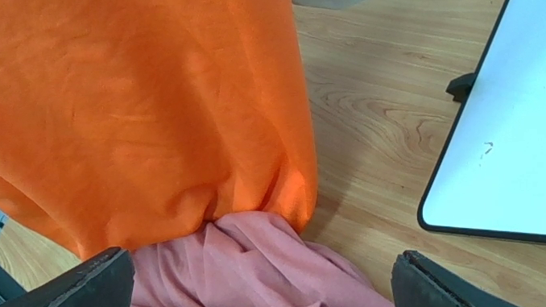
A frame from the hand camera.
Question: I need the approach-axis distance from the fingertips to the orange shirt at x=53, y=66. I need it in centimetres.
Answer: 19.4 centimetres

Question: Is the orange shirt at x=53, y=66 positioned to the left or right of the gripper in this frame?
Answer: left

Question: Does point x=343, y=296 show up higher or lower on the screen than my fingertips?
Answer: lower

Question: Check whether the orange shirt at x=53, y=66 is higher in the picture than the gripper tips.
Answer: yes

